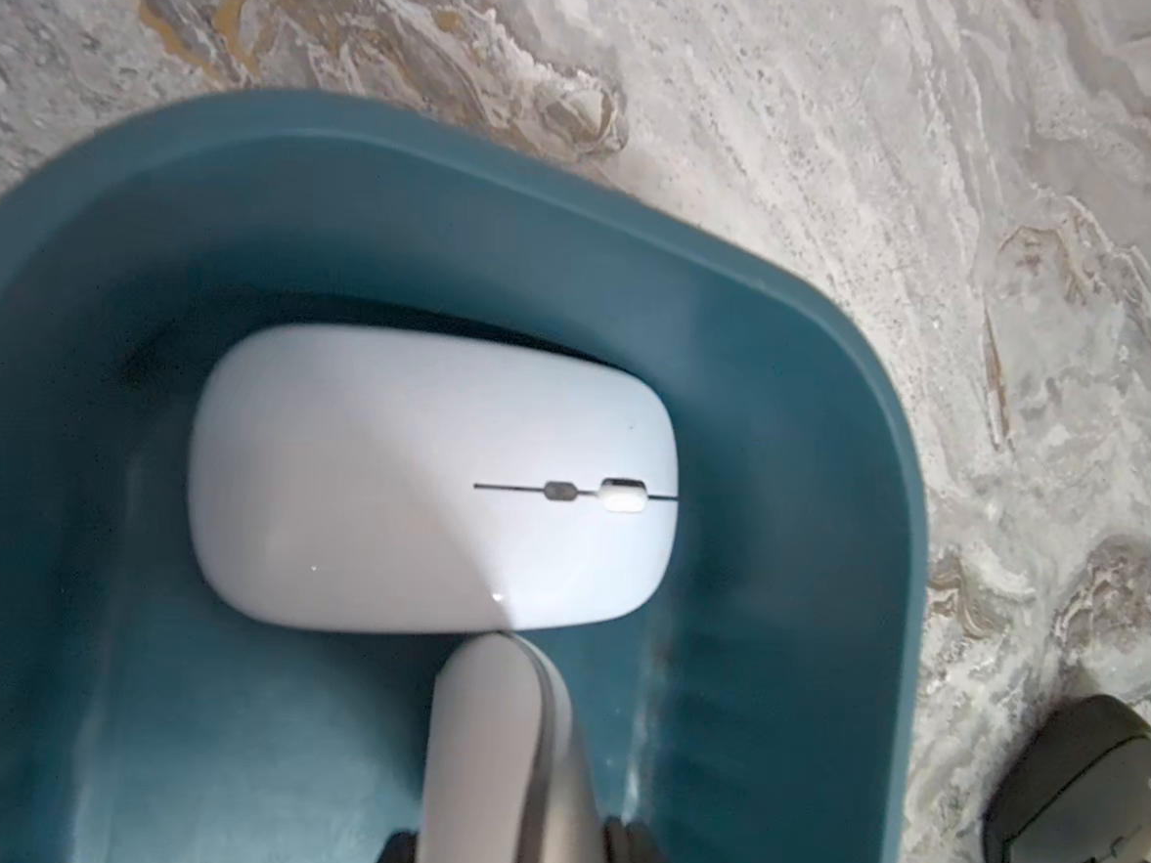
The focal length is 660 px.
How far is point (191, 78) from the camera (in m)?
0.133
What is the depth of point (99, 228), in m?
0.078
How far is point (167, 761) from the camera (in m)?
0.130
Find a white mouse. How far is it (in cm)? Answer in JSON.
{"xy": [430, 485], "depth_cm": 13.1}
